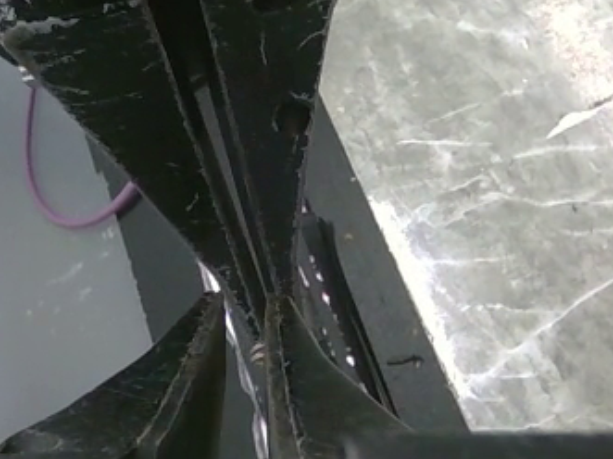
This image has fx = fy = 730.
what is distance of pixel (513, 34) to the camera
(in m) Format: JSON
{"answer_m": 0.406}

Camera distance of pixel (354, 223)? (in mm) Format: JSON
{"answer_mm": 420}

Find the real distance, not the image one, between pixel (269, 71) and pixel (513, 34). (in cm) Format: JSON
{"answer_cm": 31.6}

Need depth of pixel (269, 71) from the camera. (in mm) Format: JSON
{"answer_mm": 125}

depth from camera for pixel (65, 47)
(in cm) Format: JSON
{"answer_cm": 10.3}

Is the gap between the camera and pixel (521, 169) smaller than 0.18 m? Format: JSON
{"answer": false}

